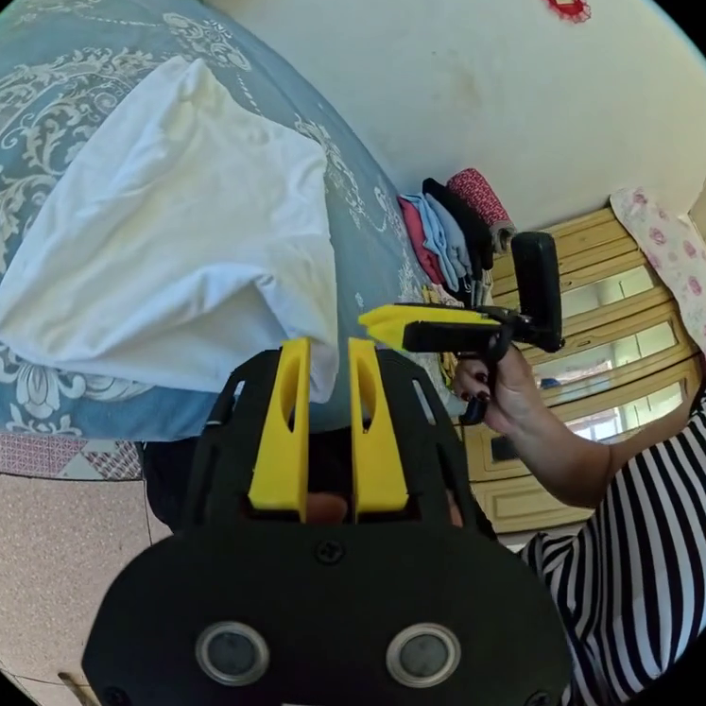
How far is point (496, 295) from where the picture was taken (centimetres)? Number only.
166.2
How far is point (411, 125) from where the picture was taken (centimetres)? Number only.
85.2
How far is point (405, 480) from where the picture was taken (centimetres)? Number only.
6.7
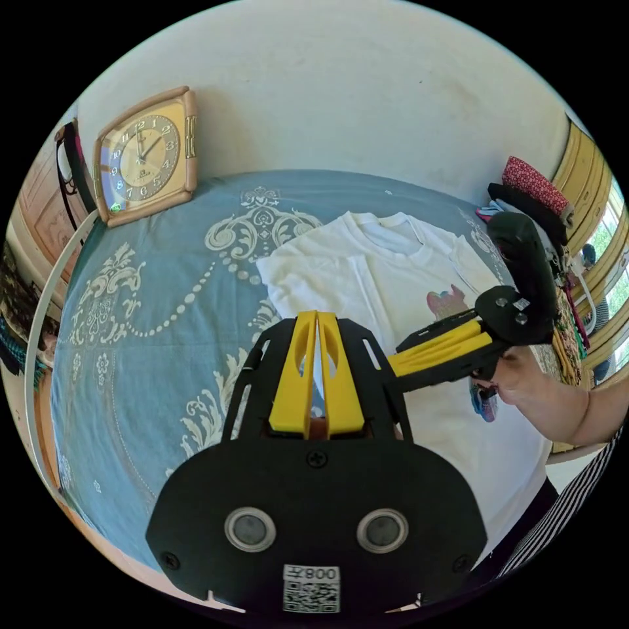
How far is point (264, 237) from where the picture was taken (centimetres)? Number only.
34.0
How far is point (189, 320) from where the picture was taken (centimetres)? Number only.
24.7
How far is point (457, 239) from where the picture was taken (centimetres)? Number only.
44.3
